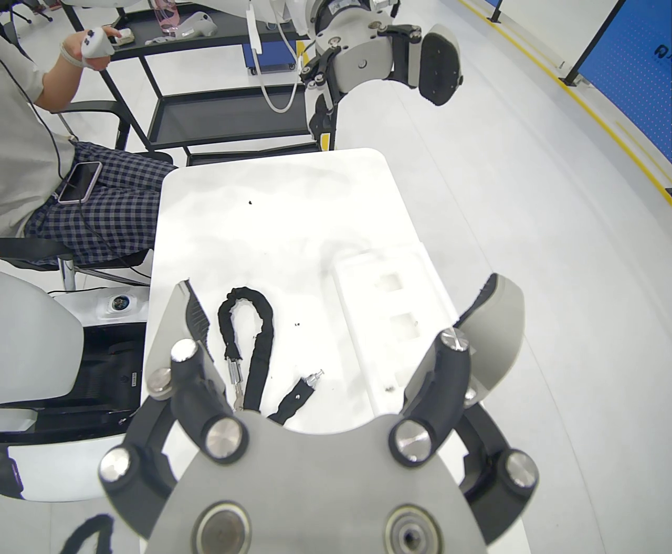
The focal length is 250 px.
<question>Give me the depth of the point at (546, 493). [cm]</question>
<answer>82.4</answer>
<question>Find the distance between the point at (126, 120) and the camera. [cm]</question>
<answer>78.9</answer>
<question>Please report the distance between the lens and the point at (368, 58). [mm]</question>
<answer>227</answer>
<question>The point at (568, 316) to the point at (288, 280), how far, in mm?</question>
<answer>1449</answer>
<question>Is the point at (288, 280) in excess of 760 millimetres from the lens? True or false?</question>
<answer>False.</answer>
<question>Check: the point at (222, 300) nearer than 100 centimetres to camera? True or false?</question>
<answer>True.</answer>
